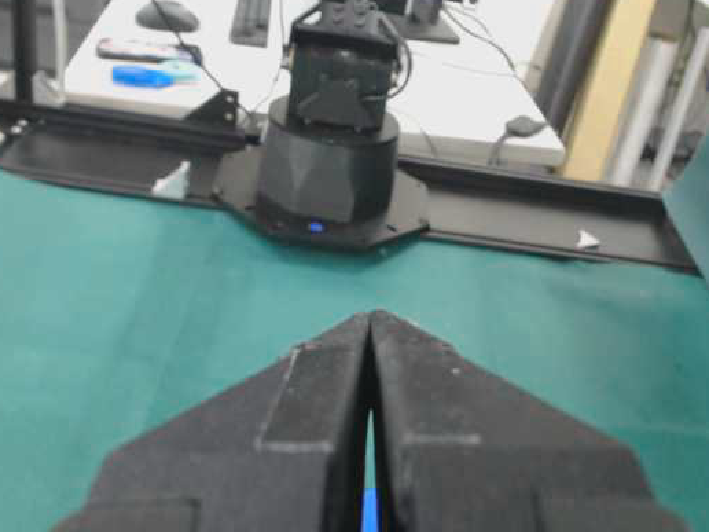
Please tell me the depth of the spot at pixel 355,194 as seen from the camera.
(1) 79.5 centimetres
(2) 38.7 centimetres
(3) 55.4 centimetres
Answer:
(1)
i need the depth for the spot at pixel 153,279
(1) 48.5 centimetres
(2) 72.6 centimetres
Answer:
(2)
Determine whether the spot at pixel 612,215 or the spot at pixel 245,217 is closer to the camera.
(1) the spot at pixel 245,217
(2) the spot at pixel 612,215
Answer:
(1)
